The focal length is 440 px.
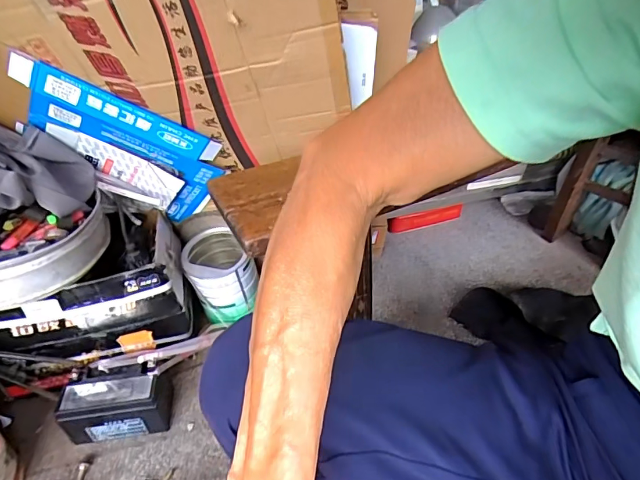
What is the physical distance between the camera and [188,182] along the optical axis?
0.73 meters

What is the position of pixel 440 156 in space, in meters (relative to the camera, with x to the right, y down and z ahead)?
(0.062, -0.043, 0.223)

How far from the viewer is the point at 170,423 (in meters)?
0.72

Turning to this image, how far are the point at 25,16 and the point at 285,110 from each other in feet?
1.04

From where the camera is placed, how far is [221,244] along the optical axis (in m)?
0.86

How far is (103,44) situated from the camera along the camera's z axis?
0.52 metres

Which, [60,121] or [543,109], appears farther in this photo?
[60,121]

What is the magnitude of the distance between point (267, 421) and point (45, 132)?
599 mm

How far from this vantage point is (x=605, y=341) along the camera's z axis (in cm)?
39.3

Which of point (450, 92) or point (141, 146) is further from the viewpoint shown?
point (141, 146)

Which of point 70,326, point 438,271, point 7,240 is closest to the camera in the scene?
point 7,240

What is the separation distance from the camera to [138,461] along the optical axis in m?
0.67

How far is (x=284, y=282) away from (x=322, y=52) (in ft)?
1.38

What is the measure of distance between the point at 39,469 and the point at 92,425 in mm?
97

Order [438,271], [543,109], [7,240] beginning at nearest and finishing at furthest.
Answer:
[543,109] < [7,240] < [438,271]

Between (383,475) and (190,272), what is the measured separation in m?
0.55

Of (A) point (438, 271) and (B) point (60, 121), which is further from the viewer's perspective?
(A) point (438, 271)

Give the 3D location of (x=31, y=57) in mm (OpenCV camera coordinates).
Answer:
(-349, -220, 528)

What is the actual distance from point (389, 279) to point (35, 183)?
2.269ft

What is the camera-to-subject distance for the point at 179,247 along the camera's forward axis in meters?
0.84

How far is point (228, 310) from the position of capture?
834mm

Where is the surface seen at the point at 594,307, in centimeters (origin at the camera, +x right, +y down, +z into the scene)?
(52.8, 13.0, 84.0)

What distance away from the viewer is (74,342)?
2.325ft
